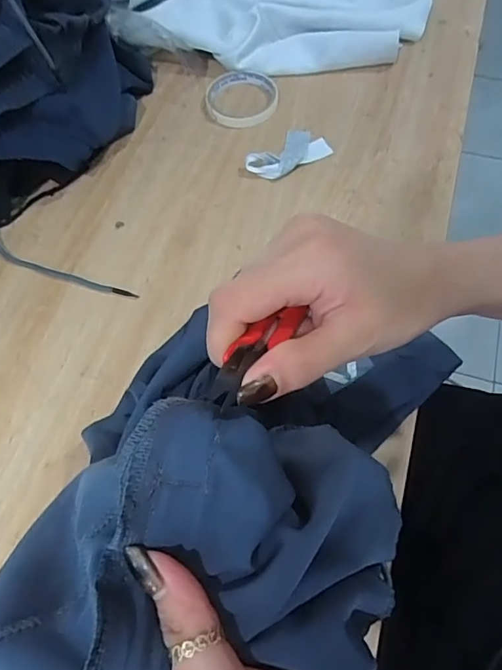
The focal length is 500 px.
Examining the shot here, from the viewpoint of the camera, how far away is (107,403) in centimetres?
44.8

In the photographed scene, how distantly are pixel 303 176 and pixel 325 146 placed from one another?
51mm

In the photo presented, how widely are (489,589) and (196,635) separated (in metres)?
0.27

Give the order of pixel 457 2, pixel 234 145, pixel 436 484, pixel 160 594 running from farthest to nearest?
pixel 457 2, pixel 234 145, pixel 436 484, pixel 160 594

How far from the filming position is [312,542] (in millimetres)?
197

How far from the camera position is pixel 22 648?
168 mm

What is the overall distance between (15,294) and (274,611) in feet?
1.41

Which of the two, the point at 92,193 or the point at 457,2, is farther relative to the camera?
the point at 457,2

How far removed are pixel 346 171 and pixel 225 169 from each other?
0.14 metres

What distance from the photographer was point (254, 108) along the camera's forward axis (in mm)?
609

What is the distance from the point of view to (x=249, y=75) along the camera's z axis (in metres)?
0.63

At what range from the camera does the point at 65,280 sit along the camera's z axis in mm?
512

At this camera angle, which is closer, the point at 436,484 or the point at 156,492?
the point at 156,492

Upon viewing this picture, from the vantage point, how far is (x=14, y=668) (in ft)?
0.53

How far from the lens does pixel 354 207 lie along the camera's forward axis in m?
0.54

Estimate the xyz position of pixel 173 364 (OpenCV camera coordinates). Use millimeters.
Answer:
(-61, 23, 401)

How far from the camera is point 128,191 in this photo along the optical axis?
0.56m

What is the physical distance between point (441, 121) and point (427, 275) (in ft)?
1.50

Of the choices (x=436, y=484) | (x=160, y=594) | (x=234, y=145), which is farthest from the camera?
(x=234, y=145)

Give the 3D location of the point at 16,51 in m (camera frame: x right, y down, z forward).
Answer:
(-0.217, -0.262, 0.465)

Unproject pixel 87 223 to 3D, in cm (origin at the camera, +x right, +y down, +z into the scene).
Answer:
(-17.6, -12.0, 54.3)

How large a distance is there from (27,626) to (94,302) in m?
0.36

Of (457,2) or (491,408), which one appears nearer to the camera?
(491,408)
